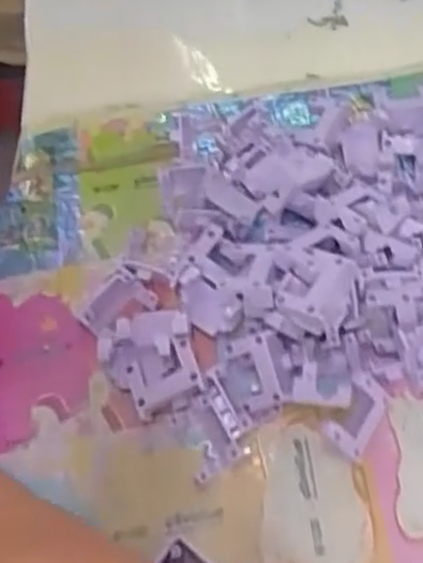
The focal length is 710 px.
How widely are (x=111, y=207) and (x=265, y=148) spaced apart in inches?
3.75

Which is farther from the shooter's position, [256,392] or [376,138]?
[376,138]

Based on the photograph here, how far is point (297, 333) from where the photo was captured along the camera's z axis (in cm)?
36.1

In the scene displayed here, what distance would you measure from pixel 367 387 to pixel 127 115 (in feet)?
0.722

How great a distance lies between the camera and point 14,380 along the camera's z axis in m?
0.393

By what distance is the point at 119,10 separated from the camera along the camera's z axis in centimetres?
61.3

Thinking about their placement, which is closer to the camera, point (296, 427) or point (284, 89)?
point (296, 427)

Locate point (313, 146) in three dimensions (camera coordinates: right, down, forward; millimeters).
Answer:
(59, -79, 403)

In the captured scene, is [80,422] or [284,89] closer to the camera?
[80,422]

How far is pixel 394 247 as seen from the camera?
36.3cm

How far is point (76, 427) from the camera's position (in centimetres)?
38.2

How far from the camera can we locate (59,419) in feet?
1.260

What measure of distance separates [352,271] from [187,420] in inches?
4.32

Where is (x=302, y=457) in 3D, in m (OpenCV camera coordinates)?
(0.046, 0.084, 0.366)

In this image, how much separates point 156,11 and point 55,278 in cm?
31.2

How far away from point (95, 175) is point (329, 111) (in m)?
0.144

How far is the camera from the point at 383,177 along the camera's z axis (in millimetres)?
380

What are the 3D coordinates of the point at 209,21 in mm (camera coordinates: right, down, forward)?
(-3, -232, 611)

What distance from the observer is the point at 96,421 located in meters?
0.382

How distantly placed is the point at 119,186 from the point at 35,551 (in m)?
0.231

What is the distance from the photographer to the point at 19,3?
2.552ft
